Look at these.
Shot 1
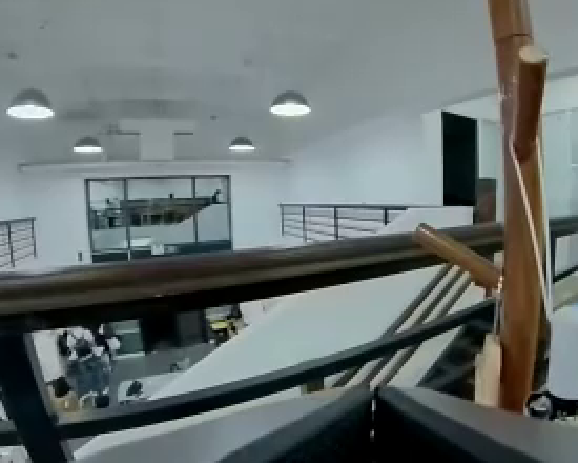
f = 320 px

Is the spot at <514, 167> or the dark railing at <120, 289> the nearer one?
spot at <514, 167>
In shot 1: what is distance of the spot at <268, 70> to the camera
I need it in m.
4.66
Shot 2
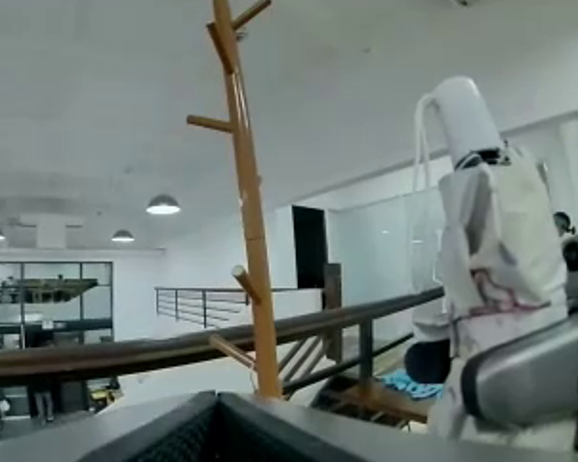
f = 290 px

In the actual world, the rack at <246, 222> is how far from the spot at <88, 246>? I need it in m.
7.01
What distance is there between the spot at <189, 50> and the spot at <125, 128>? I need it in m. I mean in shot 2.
1.57
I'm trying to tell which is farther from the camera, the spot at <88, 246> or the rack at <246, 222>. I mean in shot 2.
spot at <88, 246>
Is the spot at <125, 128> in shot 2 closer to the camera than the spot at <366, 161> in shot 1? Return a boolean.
true
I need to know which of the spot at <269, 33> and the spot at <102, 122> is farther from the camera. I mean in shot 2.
spot at <102, 122>
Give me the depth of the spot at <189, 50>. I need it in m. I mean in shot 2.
2.71
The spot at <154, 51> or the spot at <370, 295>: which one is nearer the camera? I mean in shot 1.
spot at <370, 295>
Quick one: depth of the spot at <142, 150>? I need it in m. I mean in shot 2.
4.03
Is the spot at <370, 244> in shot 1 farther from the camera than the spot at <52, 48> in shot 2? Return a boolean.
false
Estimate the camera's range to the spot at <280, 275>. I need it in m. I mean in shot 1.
0.51
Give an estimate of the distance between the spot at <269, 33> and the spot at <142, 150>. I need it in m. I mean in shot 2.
2.58
